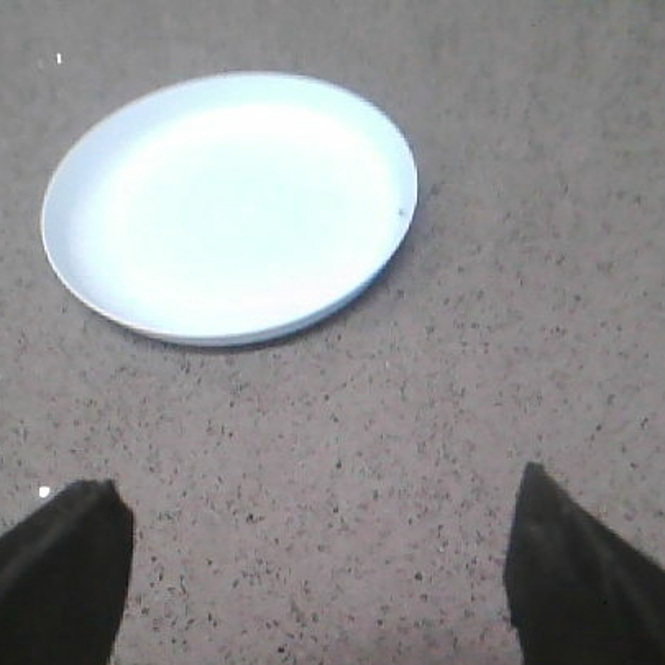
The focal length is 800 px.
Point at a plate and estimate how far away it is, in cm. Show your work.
Pixel: (230, 204)
Endpoints: (41, 209), (414, 209)
Size in the image = 414 − 41 = 373 px
Real size ≈ 18.2 cm
Depth = focal length × real size / size in the image = 800 × 18.2 / 373 = 39.0 cm
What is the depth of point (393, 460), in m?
0.322
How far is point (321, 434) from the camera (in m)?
0.332
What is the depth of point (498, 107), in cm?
44.1
